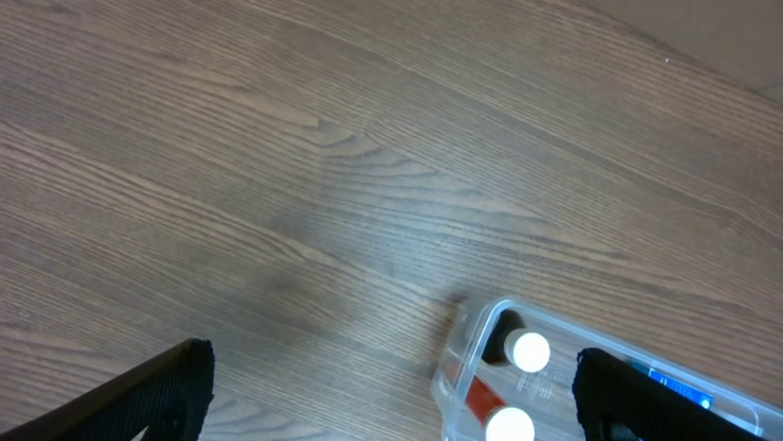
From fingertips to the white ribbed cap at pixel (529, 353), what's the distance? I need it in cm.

From the fingertips, the distance to the white ribbed cap at pixel (529, 353) comes to 24.1 cm.

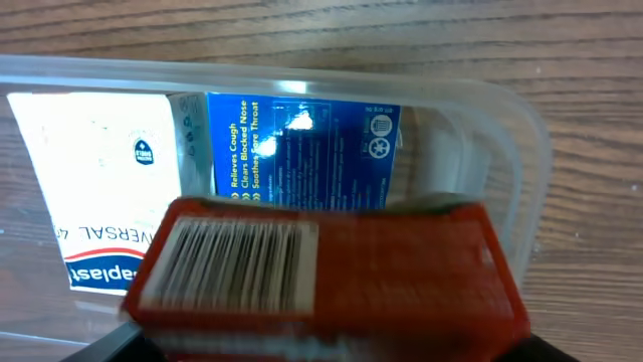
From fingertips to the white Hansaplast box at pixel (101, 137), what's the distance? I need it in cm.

From the fingertips, the distance to the white Hansaplast box at pixel (101, 137) comes to 11.9 cm.

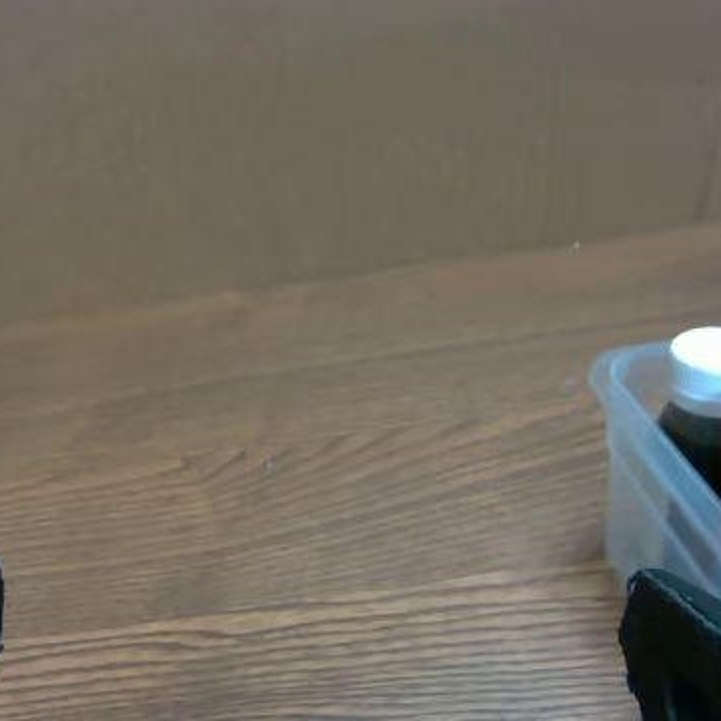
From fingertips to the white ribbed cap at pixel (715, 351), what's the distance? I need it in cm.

From the fingertips, the distance to the white ribbed cap at pixel (715, 351) comes to 19.6 cm.

